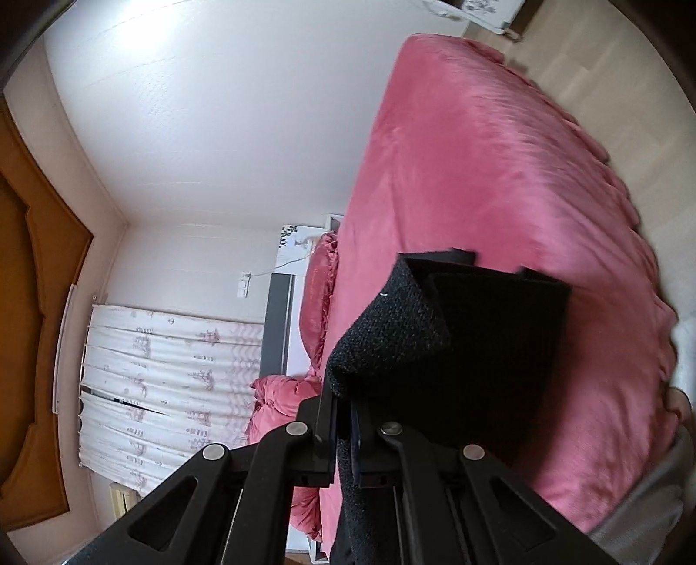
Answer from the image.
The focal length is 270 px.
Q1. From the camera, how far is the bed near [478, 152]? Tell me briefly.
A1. About 0.9 ft.

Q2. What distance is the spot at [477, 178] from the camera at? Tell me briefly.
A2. I'd estimate 0.9 ft.

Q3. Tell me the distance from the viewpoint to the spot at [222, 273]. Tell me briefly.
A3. About 7.4 ft from the camera.

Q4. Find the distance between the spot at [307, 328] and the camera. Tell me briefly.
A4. Looks like 4.9 ft.

